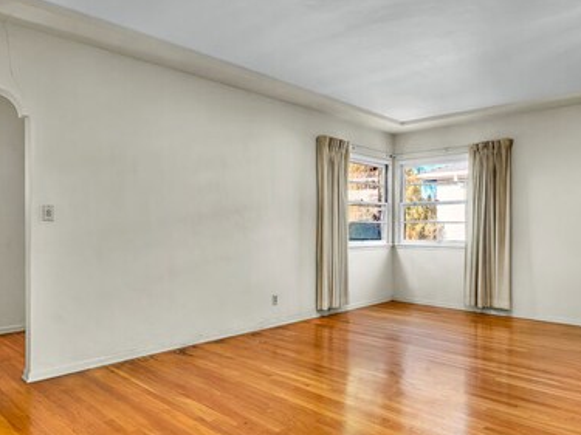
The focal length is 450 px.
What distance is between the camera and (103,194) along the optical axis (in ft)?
13.1

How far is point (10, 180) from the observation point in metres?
5.27

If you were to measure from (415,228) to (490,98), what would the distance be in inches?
94.0

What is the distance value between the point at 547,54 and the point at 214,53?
299 cm

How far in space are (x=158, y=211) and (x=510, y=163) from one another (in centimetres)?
447

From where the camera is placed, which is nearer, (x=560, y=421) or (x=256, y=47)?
(x=560, y=421)

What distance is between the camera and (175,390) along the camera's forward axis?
130 inches

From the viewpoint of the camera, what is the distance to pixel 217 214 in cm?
486

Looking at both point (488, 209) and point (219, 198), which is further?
point (488, 209)

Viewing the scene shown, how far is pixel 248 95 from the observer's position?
17.0ft

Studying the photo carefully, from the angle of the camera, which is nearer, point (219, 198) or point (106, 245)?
point (106, 245)

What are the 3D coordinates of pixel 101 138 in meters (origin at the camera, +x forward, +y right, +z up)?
(4.01, -1.60, 0.67)

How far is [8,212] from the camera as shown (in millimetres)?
5237

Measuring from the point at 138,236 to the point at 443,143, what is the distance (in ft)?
15.0

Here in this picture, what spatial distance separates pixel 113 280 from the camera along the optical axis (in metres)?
4.03

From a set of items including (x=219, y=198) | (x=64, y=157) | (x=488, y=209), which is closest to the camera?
(x=64, y=157)

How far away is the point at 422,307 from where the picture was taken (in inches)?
257

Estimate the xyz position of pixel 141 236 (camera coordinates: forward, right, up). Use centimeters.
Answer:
(423, -135, -18)

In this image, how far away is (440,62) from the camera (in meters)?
4.21

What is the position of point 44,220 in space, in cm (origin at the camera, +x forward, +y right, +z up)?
(367, -191, -3)

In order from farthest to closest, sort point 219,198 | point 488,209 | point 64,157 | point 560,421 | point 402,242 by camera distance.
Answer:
1. point 402,242
2. point 488,209
3. point 219,198
4. point 64,157
5. point 560,421

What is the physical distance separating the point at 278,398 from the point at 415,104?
4.05m

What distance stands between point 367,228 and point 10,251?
4633 millimetres
